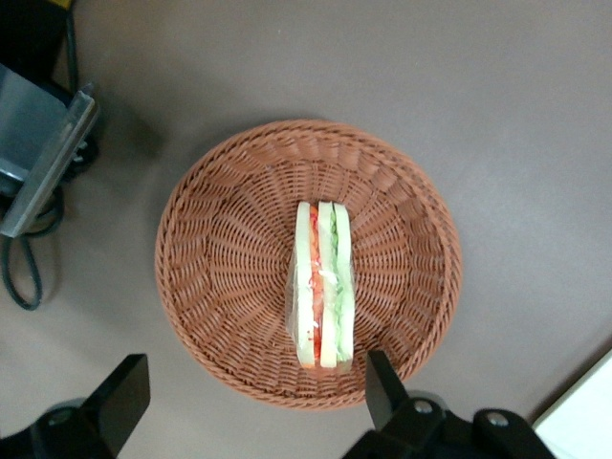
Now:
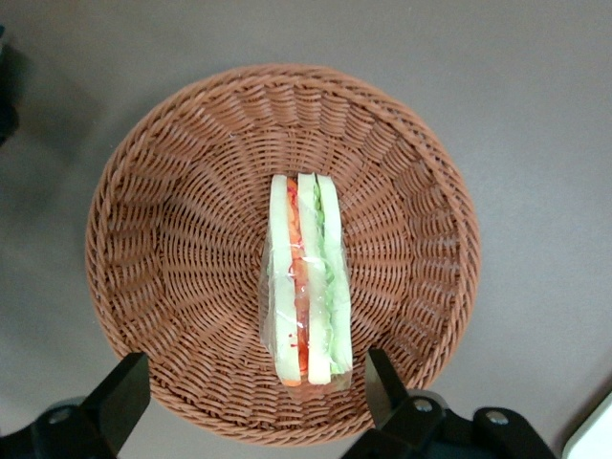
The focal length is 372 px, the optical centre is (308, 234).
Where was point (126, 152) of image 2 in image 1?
[187, 185]
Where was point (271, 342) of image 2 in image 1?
[294, 333]
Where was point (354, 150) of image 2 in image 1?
[365, 181]
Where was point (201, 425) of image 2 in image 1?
[239, 390]
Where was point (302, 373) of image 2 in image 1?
[316, 359]
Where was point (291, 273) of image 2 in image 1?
[310, 284]
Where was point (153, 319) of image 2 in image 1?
[203, 308]
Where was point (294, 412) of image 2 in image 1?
[310, 385]
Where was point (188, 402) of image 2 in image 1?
[229, 372]
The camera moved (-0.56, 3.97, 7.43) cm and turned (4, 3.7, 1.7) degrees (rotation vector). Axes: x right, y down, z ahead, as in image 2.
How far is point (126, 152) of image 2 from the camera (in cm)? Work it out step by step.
Match in image 1: (187, 185)
Lens distortion: small
Without the rotation = (187, 185) rotated by (-4, -3.7, -1.7) degrees = (160, 214)
Shift in y = 214 - 152 = 62 px
Pixels from centre = 214 - 234 = -20 px
Depth = (focal length * move down - pixels from centre * move ahead) / shift = (372 * 3.97 - (-20) * 7.43) / 62 = (1476.84 - (-148.6)) / 62 = 1625.44 / 62 = 26.2 cm
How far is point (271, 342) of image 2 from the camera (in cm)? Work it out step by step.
Match in image 1: (294, 333)
Lens distortion: small
Without the rotation = (294, 333) rotated by (-4, -3.7, -1.7) degrees = (273, 363)
Shift in y = 363 - 342 = 21 px
Pixels from centre = 363 - 234 = 129 px
Depth = (focal length * move down - pixels from centre * move ahead) / shift = (372 * 3.97 - 129 * 7.43) / 21 = (1476.84 - 958.47) / 21 = 518.37 / 21 = 24.7 cm
